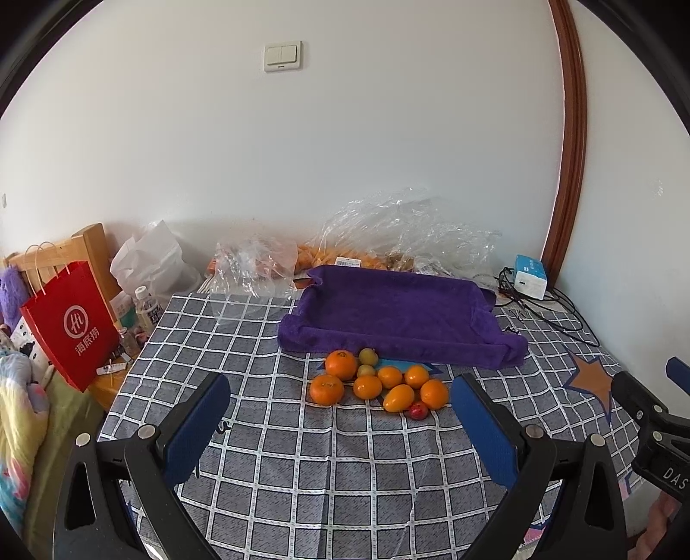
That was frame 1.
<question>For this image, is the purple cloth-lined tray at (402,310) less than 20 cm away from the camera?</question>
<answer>no</answer>
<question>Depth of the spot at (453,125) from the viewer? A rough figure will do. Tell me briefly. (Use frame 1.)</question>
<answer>50 cm or so.</answer>
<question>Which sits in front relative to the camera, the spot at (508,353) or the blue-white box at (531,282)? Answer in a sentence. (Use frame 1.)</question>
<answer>The spot at (508,353) sits closer.</answer>
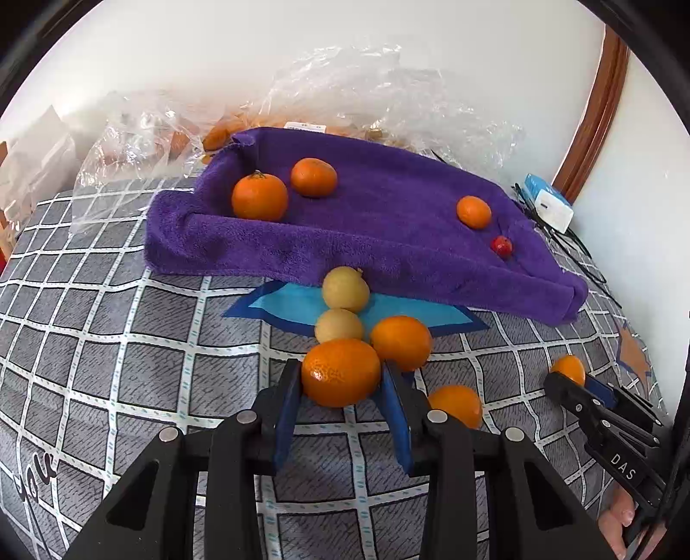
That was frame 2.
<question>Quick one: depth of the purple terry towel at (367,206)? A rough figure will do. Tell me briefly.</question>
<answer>Depth: 23 cm.</answer>
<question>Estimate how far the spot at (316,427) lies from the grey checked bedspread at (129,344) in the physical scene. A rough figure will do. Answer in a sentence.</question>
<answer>I get 11 cm.</answer>
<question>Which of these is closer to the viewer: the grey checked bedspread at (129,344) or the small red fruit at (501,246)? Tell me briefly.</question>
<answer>The grey checked bedspread, it seems.</answer>
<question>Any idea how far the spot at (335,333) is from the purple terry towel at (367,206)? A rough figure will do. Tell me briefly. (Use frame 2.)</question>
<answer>Estimated: 15 cm.</answer>
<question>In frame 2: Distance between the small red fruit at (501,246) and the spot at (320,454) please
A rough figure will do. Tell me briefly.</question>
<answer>Around 24 cm.</answer>
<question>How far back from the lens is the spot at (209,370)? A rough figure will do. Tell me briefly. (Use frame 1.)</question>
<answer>34 cm, roughly.</answer>
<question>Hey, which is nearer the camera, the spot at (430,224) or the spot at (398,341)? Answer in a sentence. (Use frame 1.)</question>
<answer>The spot at (398,341) is nearer.</answer>
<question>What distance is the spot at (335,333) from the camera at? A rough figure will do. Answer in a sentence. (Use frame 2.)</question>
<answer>Its depth is about 13 cm.</answer>
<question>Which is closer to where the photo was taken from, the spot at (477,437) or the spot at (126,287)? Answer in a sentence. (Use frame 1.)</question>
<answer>The spot at (477,437) is closer to the camera.</answer>
